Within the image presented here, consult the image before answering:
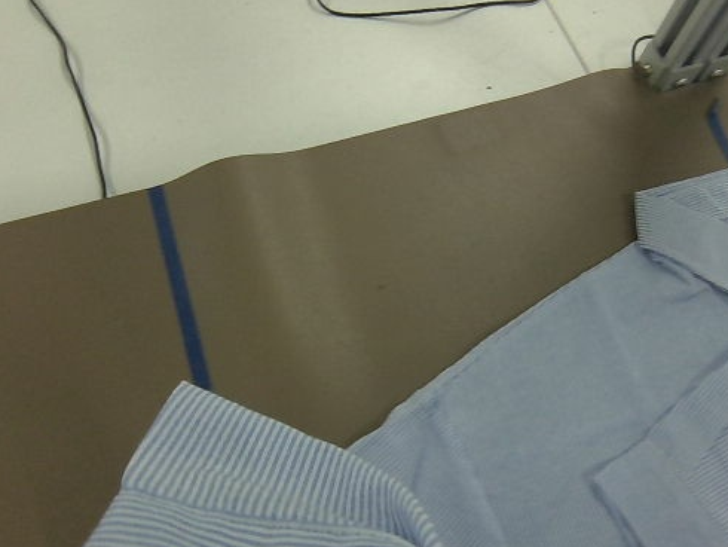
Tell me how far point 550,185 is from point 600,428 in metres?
0.172

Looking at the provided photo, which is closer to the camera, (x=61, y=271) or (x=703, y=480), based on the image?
(x=703, y=480)

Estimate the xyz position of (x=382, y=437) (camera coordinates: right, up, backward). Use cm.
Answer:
(1.1, -9.5, -39.5)

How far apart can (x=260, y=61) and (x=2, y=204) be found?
25.5cm

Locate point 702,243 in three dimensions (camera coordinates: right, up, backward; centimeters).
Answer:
(23.0, 2.1, -46.2)

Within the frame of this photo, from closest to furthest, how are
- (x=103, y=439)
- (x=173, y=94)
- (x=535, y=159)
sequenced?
(x=103, y=439) → (x=535, y=159) → (x=173, y=94)

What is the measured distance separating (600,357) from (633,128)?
0.605 feet

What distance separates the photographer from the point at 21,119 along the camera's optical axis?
2.016ft

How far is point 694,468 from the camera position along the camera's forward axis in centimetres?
39.6

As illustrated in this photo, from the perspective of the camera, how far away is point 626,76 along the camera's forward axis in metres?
0.522

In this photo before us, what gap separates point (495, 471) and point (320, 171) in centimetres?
22.8

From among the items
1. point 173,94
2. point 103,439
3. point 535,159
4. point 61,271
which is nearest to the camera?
point 103,439

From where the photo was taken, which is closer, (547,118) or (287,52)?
(547,118)

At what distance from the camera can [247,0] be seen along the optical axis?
687mm

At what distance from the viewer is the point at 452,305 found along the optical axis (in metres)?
0.437

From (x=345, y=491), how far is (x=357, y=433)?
207mm

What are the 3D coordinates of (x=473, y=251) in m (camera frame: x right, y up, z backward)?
(0.072, 0.014, -0.455)

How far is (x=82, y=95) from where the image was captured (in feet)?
2.063

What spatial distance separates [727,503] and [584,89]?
0.995 ft

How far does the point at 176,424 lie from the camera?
21.1 centimetres

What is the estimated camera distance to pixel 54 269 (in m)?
0.436

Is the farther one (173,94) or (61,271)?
(173,94)

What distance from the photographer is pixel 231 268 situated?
1.447ft
